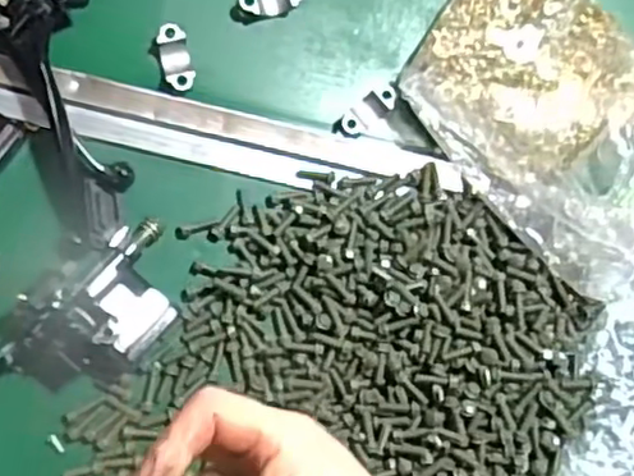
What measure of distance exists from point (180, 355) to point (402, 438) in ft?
0.491

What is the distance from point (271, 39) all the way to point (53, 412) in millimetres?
285

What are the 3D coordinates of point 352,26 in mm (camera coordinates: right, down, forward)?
(24, -145, 537)

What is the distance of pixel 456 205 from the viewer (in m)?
0.523

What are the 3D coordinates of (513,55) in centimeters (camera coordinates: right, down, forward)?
(12.7, -11.8, 51.4)

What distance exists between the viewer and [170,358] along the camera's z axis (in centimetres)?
49.8

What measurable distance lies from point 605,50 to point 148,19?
1.002 feet

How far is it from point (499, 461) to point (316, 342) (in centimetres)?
13.4

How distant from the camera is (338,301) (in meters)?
0.503

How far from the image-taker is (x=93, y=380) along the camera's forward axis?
1.617 ft

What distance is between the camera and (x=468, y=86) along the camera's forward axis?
0.516 meters

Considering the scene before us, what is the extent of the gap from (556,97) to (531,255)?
10.5 cm

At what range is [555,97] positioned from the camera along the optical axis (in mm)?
517

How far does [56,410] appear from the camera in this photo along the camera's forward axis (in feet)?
1.612

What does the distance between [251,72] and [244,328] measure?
0.171 m

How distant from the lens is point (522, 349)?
49.2cm

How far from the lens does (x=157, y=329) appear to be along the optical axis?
1.584 ft

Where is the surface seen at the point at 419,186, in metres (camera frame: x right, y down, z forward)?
(0.068, -0.035, 0.525)
